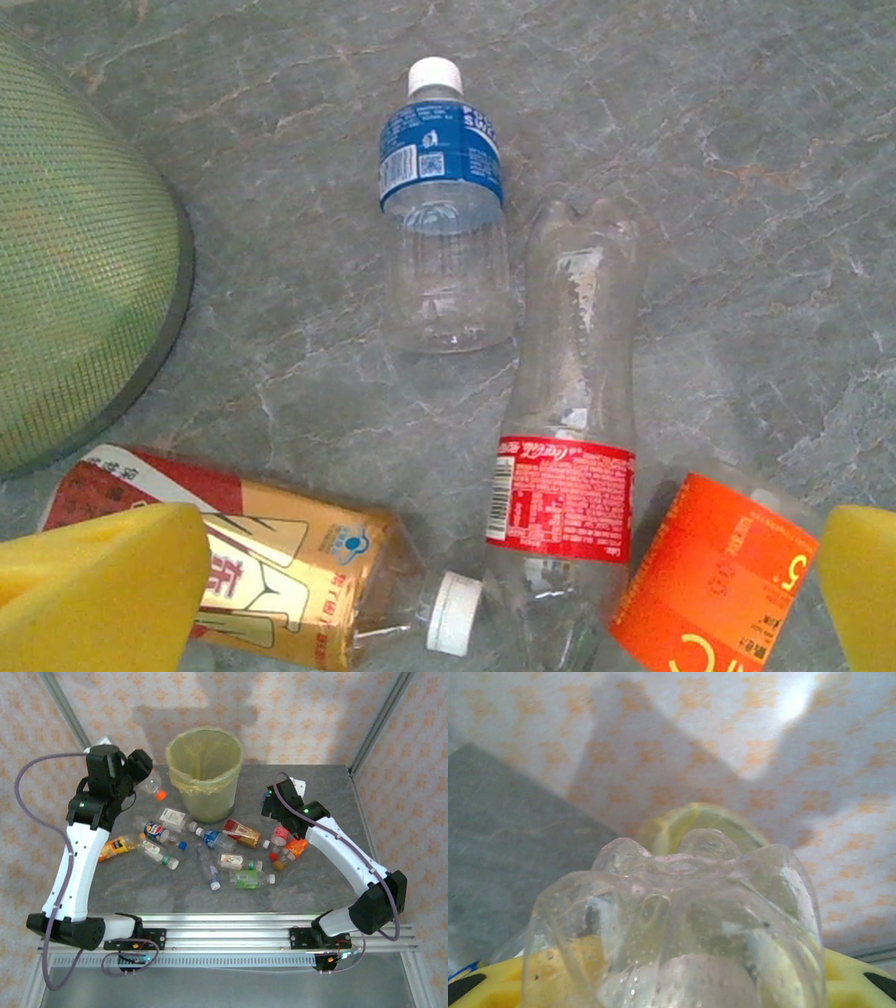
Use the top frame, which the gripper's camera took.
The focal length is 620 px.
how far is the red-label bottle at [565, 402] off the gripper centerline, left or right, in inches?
Right 0.9 inches
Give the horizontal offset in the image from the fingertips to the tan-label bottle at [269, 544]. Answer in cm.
Left 9.7 centimetres
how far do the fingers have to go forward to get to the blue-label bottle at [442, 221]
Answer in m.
0.210 metres
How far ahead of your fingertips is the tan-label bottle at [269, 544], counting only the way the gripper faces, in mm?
109 millimetres
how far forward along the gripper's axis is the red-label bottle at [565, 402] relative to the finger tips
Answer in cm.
14.7 centimetres
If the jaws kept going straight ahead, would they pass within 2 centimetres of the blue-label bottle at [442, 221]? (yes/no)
No
